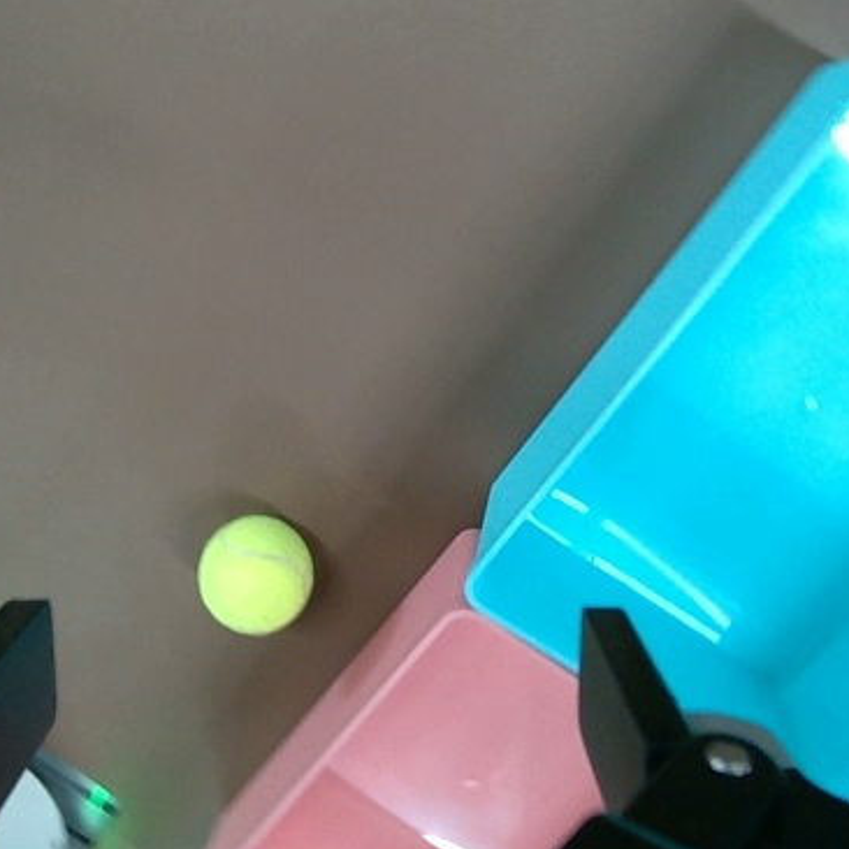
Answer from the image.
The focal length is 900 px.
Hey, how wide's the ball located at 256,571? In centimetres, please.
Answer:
I'd estimate 6.8 cm.
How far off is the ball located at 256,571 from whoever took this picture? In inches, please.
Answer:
About 19.8 in.
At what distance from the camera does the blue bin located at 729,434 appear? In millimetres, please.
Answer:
About 496 mm.
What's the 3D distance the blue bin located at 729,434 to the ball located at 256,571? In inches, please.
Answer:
10.8 in
